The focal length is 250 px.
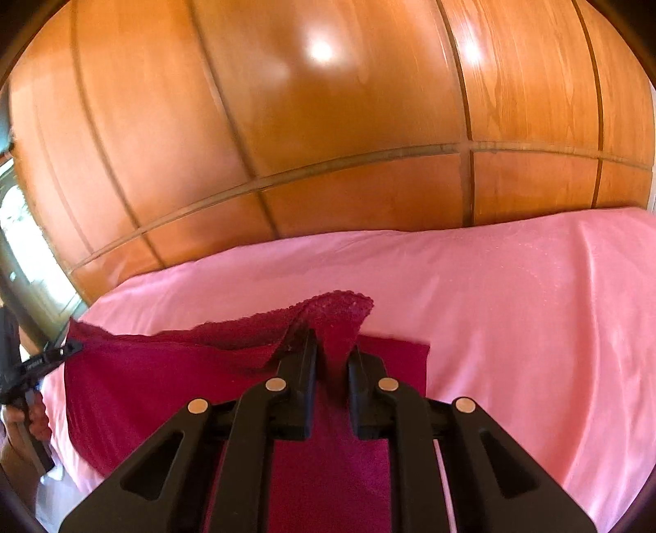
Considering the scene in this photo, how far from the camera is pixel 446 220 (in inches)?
16.17

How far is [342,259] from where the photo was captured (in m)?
0.391

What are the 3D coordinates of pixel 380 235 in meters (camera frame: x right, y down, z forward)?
(0.089, -0.067, 0.417)

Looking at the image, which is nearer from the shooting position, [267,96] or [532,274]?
[532,274]

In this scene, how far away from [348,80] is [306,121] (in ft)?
0.316

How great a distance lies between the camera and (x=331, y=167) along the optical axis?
0.394 metres

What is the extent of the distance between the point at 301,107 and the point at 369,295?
1.000 ft

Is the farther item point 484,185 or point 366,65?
point 484,185

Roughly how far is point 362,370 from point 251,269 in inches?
15.36

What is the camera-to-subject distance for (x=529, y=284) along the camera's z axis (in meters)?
0.241

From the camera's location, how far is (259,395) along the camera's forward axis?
0.069 m

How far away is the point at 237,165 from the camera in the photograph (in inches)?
16.25

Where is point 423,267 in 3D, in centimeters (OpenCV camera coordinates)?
(12.9, -0.9, 32.3)

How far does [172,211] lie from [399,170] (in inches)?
19.58

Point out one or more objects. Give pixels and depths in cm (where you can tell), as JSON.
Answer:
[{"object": "pink bedspread", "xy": [533, 308], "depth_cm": 21.6}, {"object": "red garment", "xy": [164, 369]}]

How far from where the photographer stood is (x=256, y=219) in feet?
1.584

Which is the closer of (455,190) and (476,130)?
(476,130)

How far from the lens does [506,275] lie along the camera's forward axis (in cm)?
26.5
